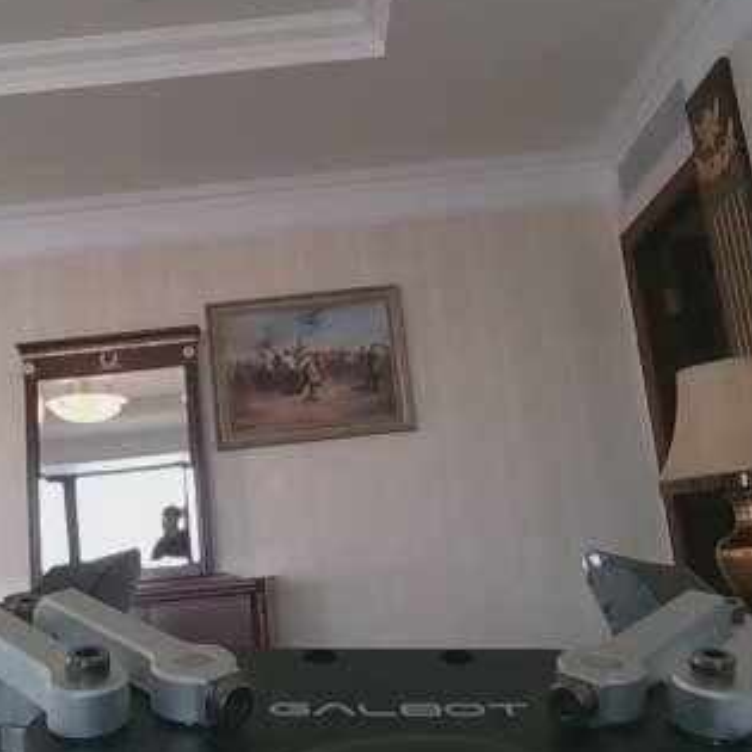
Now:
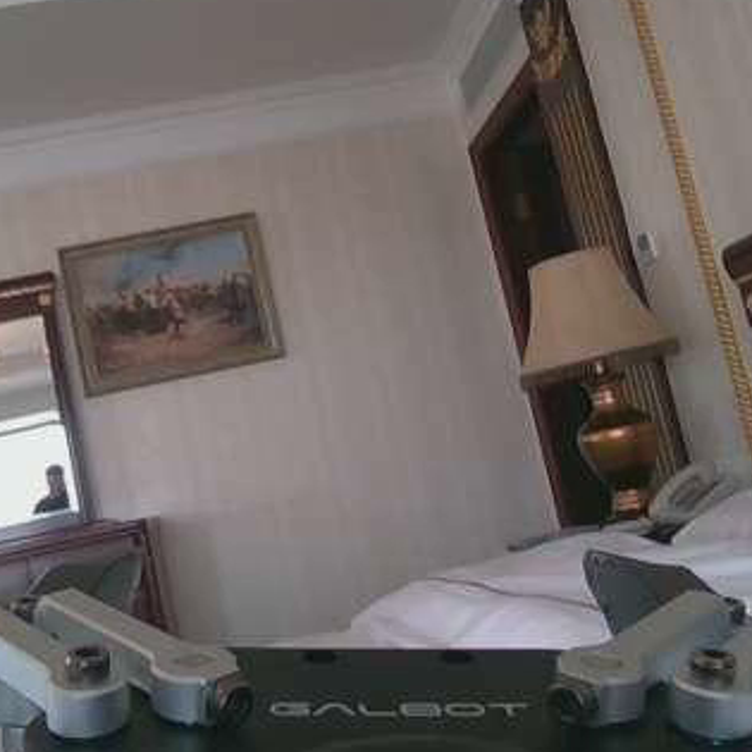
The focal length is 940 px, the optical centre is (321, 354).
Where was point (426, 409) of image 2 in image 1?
[554, 498]
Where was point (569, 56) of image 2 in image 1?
[736, 157]
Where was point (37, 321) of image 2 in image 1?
[178, 371]
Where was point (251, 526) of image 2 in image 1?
[366, 597]
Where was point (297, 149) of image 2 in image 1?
[446, 225]
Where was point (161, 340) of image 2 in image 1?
[295, 401]
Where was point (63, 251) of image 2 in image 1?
[210, 307]
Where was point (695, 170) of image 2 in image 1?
out of view
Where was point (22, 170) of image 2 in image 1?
[180, 226]
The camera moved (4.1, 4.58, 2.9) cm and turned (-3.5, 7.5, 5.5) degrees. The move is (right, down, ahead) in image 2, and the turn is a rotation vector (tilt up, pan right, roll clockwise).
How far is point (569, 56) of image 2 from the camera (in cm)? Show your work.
Match in image 1: (736, 157)
Lens distortion: small
Corrected for the turn = (736, 157) rotated by (3.5, -7.5, -5.5) degrees = (579, 75)
Disparity in y = 75 − 56 = 19 px
Pixels from centre = 75 − 354 = -279 px
Depth = (focal length × move down − pixels from centre × move ahead) / disparity = (940 × 4.58 − (-279) × 2.9) / 19 = (4305.2 − (-809.1)) / 19 = 5114.3 / 19 = 269.2 cm
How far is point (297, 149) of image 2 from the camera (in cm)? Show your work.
Match in image 1: (446, 225)
Lens distortion: small
Corrected for the turn = (446, 225) rotated by (3.5, -7.5, -5.5) degrees = (307, 162)
Disparity in y = 162 − 149 = 13 px
Pixels from centre = 162 − 354 = -192 px
Depth = (focal length × move down − pixels from centre × move ahead) / disparity = (940 × 4.58 − (-192) × 2.9) / 13 = (4305.2 − (-556.8)) / 13 = 4862 / 13 = 374.0 cm
